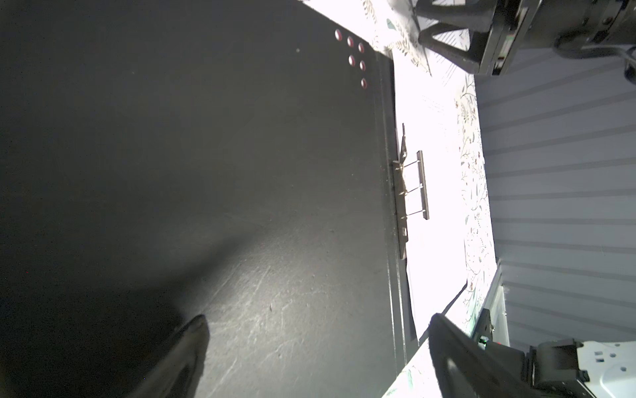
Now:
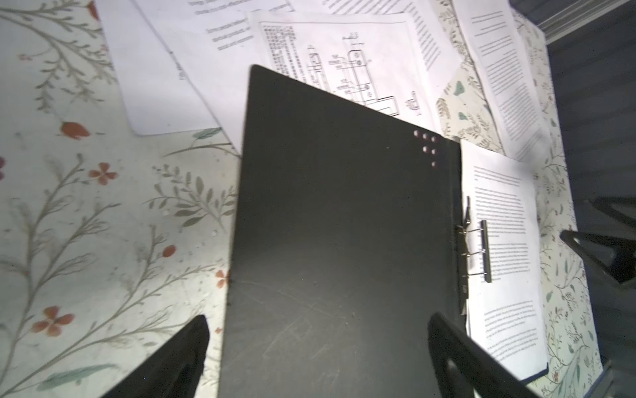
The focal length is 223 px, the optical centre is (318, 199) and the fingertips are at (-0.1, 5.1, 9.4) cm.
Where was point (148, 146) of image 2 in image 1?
out of view
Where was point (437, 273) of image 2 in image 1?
[375, 218]
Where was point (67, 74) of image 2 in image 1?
out of view
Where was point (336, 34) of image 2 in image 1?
out of view
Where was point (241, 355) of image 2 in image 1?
out of view
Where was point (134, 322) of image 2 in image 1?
out of view
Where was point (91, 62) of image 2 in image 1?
out of view
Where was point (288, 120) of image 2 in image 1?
out of view
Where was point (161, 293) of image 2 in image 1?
out of view
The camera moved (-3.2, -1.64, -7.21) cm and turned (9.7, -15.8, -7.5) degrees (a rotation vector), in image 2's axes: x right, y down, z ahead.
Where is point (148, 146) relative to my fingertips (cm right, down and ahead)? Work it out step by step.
Same point in image 1: out of view, so can't triangulate
Estimated depth ≈ 14.2 cm
Right of the camera ≈ -10.9 cm
Down from the camera ≈ -3.1 cm
From the fingertips = (right, down, depth) − fingertips = (-10.9, -3.1, 14.2) − (-0.1, 5.1, 9.4) = (-10.8, -8.2, 4.8) cm
Between the fingers? no
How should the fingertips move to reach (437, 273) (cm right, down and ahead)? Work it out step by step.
Same point in image 1: (375, 218)
Lens distortion: small
Without the rotation = (375, 218) rotated by (-9.7, 15.8, 7.5) degrees = (445, 275)
Shift in x = 445 − 437 = 8 px, too small to triangulate
Estimated depth ≈ 25.2 cm
Right of the camera ≈ 13.4 cm
Down from the camera ≈ 7.9 cm
From the fingertips = (right, down, depth) − fingertips = (13.4, 7.9, 25.2) − (-0.1, 5.1, 9.4) = (13.5, 2.8, 15.8) cm
Between the fingers? no
